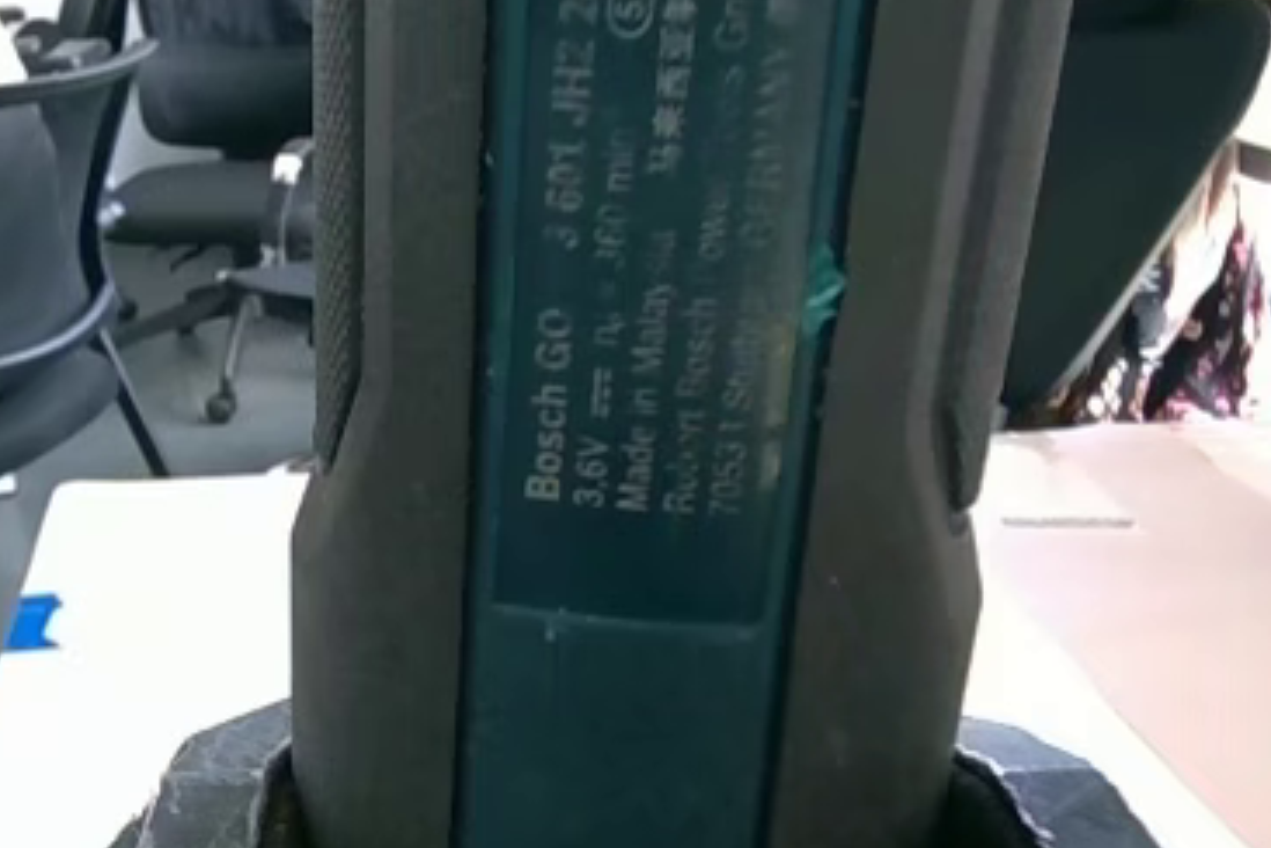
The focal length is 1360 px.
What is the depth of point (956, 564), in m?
0.065
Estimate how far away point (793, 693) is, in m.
0.063
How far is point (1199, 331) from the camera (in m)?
1.228
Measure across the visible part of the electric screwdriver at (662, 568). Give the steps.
Real size ≈ 3.3 cm
Endpoints: (295, 558), (972, 577)
Size in the image = √((972 − 295)² + (577 − 558)²) = 677 px
